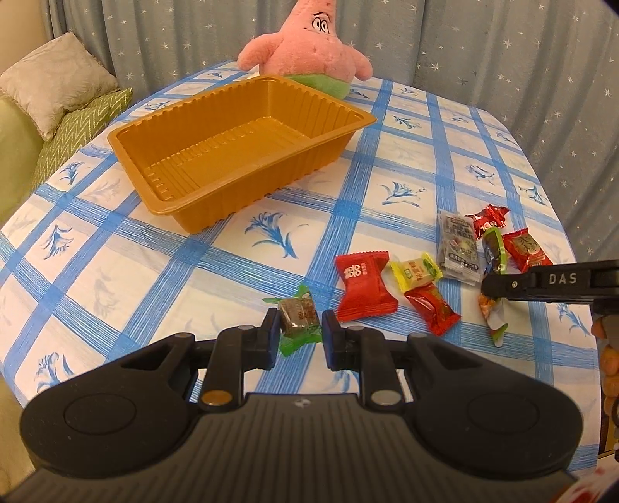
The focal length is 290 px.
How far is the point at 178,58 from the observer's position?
78.3 cm

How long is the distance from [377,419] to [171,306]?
0.680 feet

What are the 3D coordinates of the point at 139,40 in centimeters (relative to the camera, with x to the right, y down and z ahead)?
(-63.3, -79.5, 77.3)

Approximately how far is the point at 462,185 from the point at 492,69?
525mm

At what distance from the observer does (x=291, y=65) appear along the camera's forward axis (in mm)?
394

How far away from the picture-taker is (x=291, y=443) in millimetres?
47

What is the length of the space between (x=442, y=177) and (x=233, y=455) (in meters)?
0.40

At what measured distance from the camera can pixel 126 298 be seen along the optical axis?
21.8 cm

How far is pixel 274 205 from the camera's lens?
304mm

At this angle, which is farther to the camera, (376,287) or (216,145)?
(216,145)

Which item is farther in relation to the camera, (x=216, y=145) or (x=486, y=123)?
(x=486, y=123)

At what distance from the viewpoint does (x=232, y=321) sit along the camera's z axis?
0.21 m

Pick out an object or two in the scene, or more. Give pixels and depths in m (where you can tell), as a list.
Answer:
- pink starfish plush [310, 42]: 0.377 m
- green wrapper [298, 312]: 0.151 m
- empty orange tray [236, 146]: 0.375 m
- cushion [54, 93]

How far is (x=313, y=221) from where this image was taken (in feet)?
0.96

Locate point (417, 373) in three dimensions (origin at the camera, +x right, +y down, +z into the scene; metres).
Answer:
(0.036, 0.040, 0.079)

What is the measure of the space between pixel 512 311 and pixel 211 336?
278 millimetres

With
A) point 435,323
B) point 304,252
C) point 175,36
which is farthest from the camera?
point 175,36

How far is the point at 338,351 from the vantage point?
0.10m
